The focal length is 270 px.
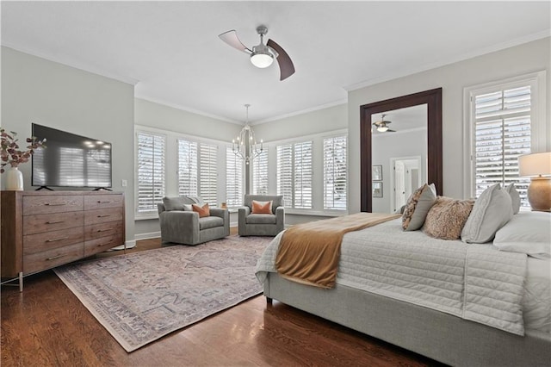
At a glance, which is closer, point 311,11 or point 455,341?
point 455,341

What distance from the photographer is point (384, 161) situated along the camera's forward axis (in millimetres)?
4598

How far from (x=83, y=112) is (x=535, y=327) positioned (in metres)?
5.27

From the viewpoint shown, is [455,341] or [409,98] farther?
[409,98]

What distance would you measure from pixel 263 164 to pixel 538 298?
6370 mm

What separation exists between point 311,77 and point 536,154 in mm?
3115

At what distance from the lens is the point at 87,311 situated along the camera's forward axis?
221 centimetres

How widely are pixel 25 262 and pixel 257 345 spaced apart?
2.57 meters

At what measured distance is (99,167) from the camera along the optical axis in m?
3.92

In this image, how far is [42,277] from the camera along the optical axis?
3062 millimetres

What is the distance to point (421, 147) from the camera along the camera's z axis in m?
4.25

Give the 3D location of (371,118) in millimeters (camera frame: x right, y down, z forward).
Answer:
(1701, -1152, 4770)

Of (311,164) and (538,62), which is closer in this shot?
(538,62)

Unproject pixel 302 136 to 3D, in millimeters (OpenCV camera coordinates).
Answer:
(659, -1140, 6539)

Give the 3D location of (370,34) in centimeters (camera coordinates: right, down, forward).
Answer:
(115, -180, 326)

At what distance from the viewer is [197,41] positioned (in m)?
3.38

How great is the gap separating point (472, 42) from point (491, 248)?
3.24 m

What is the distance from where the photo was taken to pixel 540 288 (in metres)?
1.23

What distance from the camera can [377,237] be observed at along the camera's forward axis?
1.89 m

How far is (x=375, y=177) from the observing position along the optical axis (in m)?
4.67

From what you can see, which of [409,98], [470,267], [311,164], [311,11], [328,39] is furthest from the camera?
[311,164]

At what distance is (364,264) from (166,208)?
4176 millimetres

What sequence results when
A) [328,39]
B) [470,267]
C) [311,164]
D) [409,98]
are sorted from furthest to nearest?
[311,164] → [409,98] → [328,39] → [470,267]
